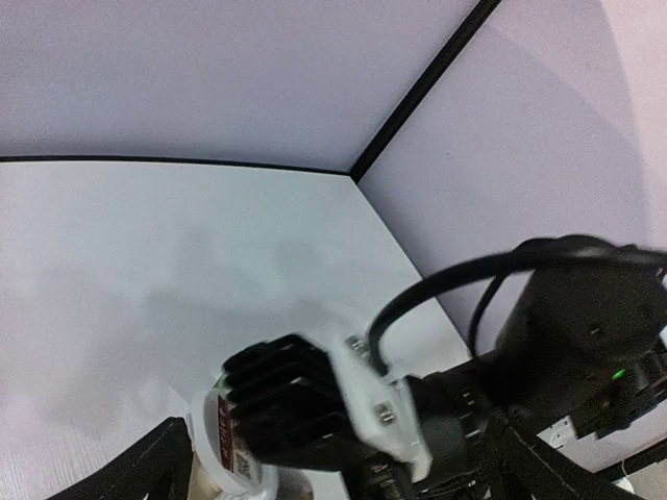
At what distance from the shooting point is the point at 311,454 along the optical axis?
8.3 centimetres

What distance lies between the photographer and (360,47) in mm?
644

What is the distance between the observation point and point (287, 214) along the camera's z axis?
0.701 meters

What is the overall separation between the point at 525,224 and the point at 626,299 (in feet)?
2.186

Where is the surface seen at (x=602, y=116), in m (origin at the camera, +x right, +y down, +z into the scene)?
(0.540, -0.264, 0.521)

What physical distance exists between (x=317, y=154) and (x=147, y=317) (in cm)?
59.1

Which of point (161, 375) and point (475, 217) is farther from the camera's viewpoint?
point (475, 217)

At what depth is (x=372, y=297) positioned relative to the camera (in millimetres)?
669

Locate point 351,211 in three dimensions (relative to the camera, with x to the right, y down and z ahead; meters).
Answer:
(0.058, -0.091, 0.828)

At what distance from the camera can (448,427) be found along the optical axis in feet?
0.461

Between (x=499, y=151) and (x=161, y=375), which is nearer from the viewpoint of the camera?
(x=161, y=375)

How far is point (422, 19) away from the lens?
25.18 inches

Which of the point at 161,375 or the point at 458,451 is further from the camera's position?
the point at 161,375

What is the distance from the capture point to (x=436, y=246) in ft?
2.767

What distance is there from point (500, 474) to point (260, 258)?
533mm

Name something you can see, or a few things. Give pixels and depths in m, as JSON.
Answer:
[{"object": "black frame post", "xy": [417, 94], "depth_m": 0.810}]

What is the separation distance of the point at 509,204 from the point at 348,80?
0.436 meters

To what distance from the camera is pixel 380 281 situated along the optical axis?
2.334 ft
